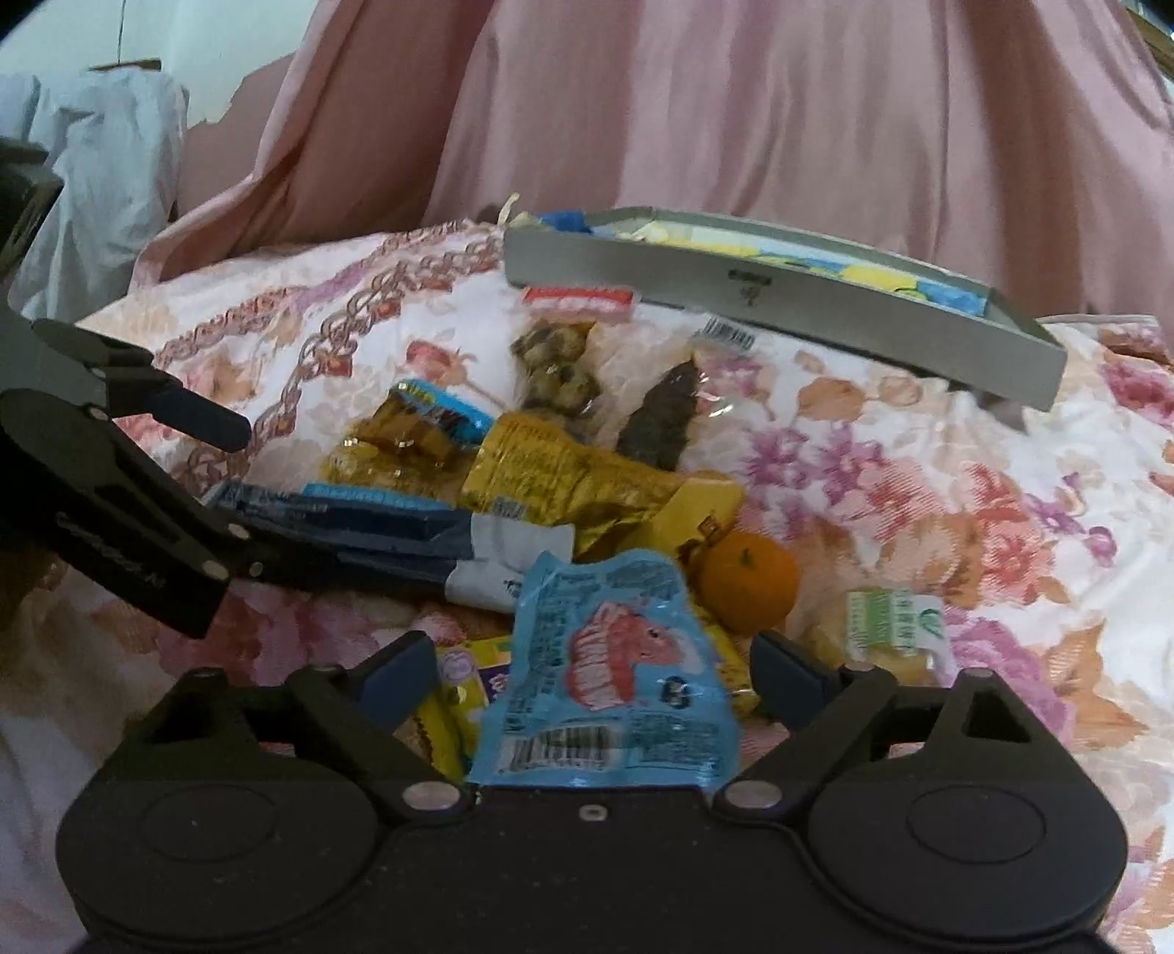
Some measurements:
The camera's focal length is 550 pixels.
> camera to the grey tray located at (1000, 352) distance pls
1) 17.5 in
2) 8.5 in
2
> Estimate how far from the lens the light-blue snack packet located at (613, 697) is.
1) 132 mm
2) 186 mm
1
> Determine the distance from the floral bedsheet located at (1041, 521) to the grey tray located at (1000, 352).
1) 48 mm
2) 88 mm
2
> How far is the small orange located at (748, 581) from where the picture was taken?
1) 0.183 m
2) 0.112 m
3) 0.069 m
1
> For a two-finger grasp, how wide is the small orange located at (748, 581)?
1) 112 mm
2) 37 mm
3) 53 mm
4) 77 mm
2
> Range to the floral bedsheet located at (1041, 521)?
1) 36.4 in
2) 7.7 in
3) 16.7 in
2
